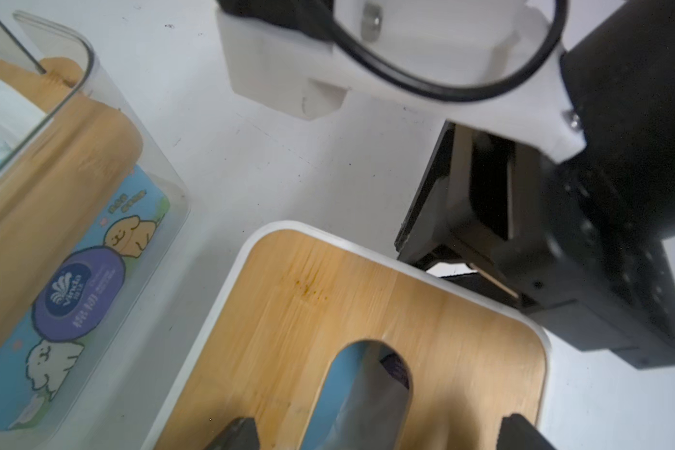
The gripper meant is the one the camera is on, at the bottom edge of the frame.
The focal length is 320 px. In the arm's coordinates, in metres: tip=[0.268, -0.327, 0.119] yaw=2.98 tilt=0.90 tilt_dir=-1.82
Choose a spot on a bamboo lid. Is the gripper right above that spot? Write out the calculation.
Bamboo lid: pixel (324, 312)
Going straight down, the gripper lands at: (363, 416)
Gap right in the image ≈ -0.019 m
Gap up in the image ≈ 0.034 m
Image right, in the arm's axes = (cos(yaw), sin(yaw)) = (cos(2.98), sin(2.98)) = (-0.987, 0.161)
Image up, in the arm's axes = (-sin(yaw), cos(yaw)) = (-0.161, -0.987)
Move = gap right × image right + gap up × image up = -0.019 × (-0.987, 0.161) + 0.034 × (-0.161, -0.987) = (0.013, -0.037) m
New position = tip + move = (0.268, -0.327) + (0.013, -0.037) = (0.281, -0.364) m
Length of the move = √(0.013² + (-0.037)²) = 0.039 m
Lined up (within 0.02 m)? 0.039 ≥ 0.02, so no
